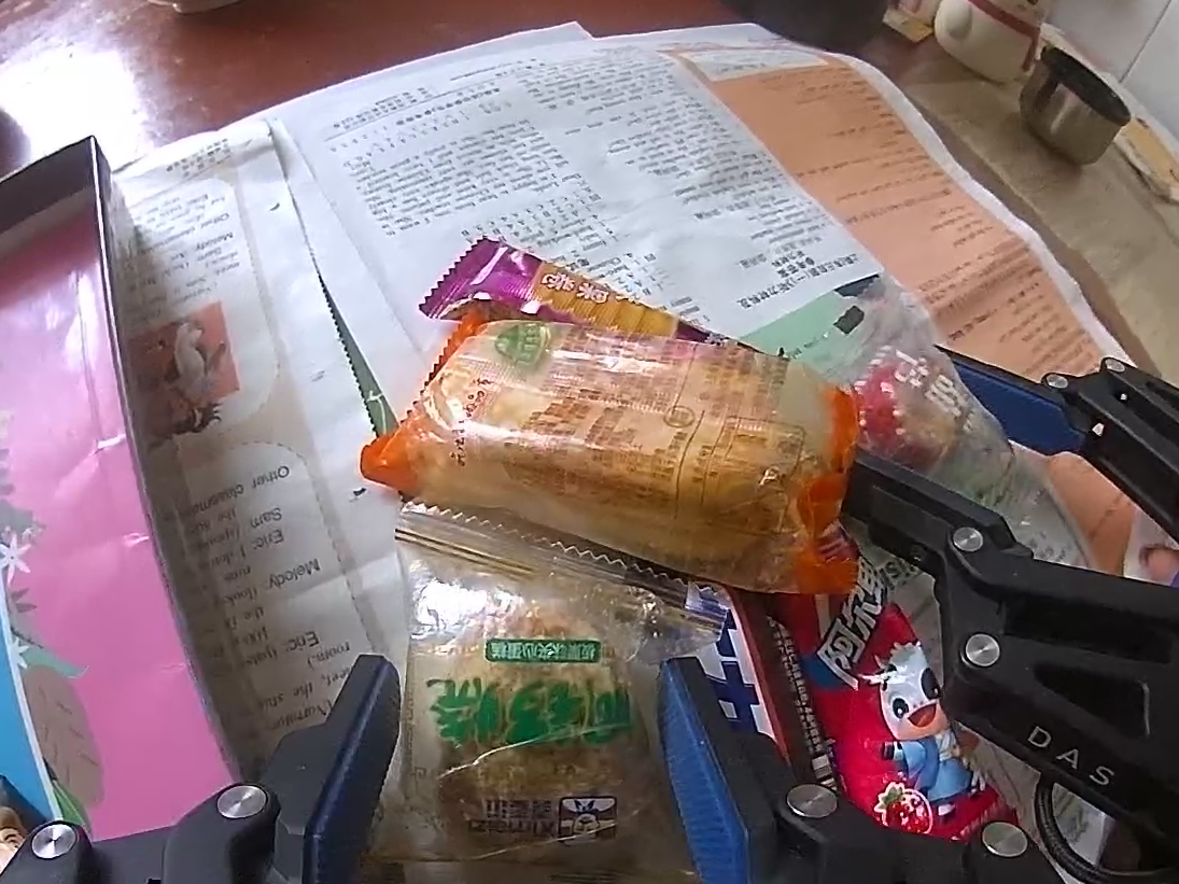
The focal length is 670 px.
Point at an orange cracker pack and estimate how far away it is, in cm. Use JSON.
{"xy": [625, 455], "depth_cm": 12.3}
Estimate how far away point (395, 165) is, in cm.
20.1
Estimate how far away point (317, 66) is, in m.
0.232
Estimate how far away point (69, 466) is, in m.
0.139
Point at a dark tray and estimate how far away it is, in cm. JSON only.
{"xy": [102, 197], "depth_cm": 14.1}
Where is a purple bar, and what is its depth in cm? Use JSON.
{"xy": [549, 294], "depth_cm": 15.8}
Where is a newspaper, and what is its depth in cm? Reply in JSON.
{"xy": [549, 176], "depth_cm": 20.1}
